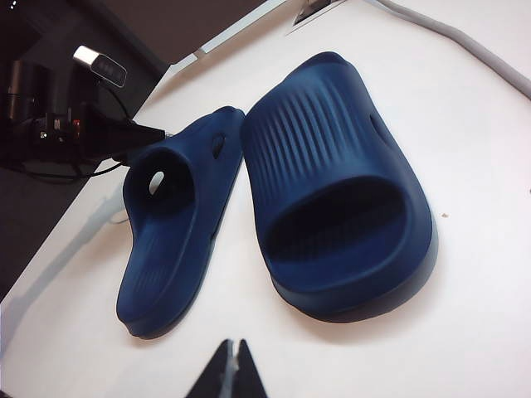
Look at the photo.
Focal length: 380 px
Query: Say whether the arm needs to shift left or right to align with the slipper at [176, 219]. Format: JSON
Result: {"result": "left"}
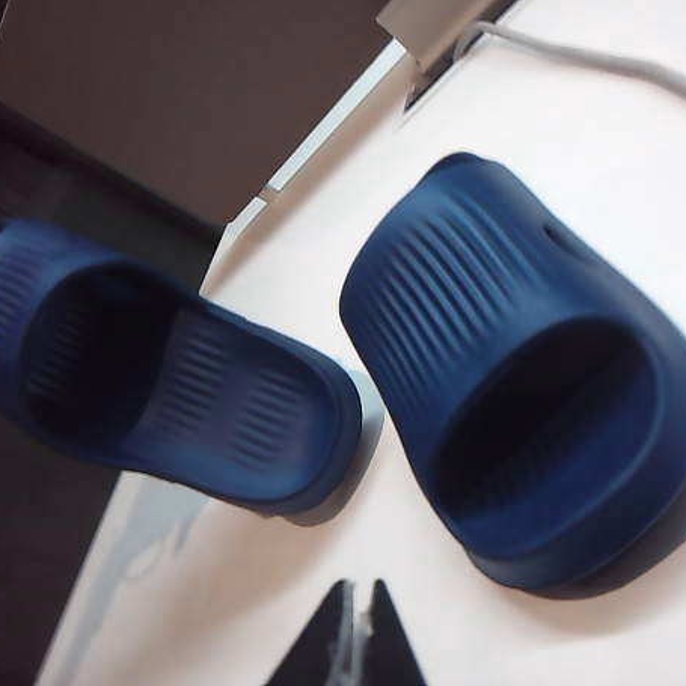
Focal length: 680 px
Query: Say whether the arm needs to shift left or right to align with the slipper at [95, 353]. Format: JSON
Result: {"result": "left"}
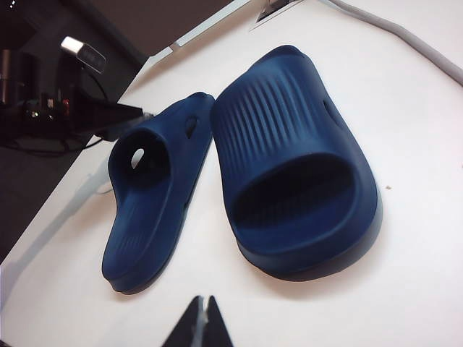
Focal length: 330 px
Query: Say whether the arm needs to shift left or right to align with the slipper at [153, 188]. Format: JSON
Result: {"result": "left"}
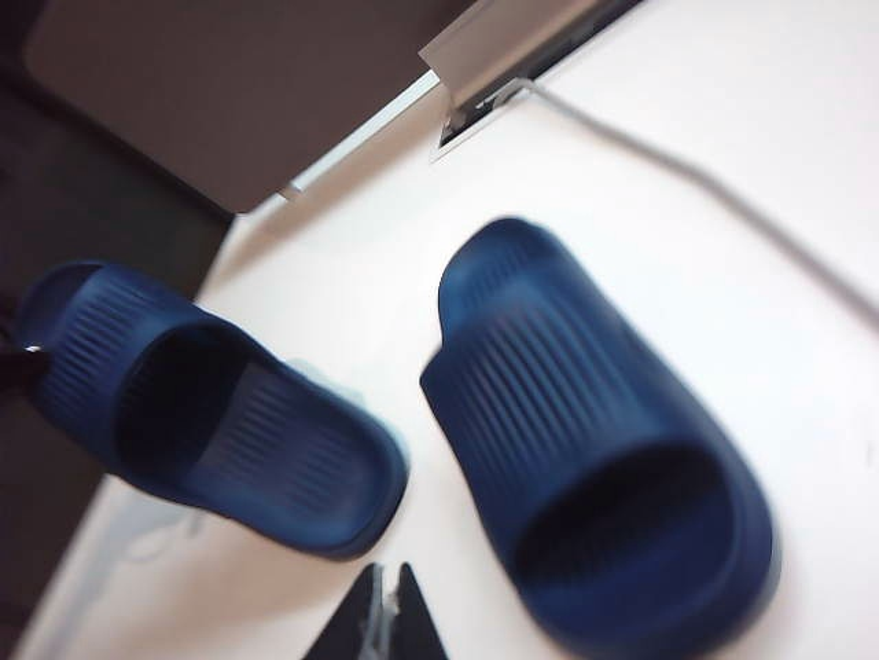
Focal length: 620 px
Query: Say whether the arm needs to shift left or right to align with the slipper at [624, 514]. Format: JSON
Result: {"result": "right"}
